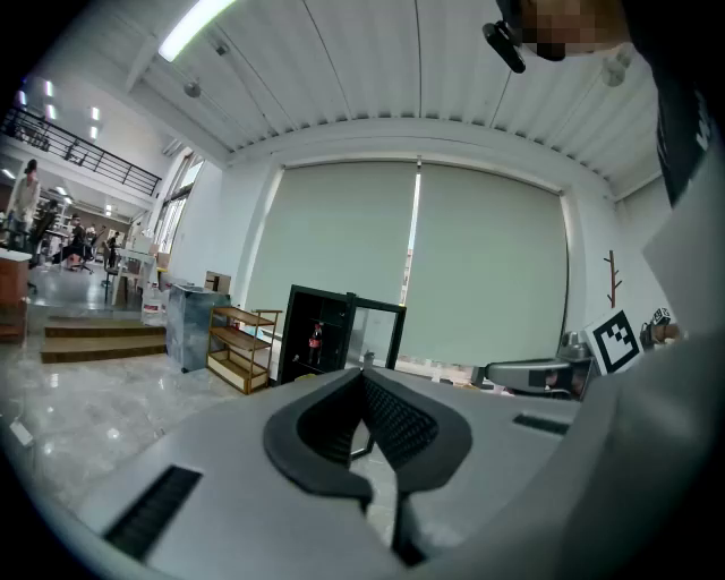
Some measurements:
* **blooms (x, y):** Not in frame
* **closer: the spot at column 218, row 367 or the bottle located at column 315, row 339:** The bottle located at column 315, row 339
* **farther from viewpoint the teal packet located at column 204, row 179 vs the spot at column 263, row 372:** Not found
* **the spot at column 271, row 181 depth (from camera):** 1.90 m
